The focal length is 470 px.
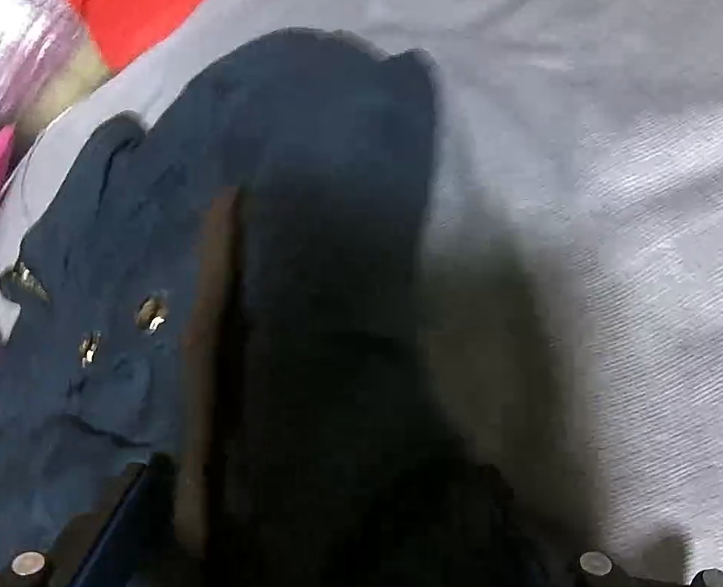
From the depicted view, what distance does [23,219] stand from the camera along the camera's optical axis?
43.1cm

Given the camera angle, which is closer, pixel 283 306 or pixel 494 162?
pixel 283 306

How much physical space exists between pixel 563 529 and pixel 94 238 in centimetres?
27.3

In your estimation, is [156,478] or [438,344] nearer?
[156,478]

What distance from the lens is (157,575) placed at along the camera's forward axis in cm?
9.1

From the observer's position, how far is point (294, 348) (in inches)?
4.43

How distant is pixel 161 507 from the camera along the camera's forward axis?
0.309ft

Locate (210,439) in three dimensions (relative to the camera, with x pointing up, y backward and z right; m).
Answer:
(-0.034, -0.101, -0.035)

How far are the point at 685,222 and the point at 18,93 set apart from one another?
102.1 centimetres

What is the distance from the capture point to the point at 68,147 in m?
0.438

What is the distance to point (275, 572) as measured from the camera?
3.60 inches

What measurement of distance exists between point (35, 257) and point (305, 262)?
246mm

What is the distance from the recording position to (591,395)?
3.94 inches

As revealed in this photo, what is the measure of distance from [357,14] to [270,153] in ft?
0.461

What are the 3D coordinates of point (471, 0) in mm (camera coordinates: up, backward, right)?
(138, -183, 56)

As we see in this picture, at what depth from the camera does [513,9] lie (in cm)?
16.6

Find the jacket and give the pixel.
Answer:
[114, 386]

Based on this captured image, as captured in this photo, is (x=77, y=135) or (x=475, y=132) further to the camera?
(x=77, y=135)
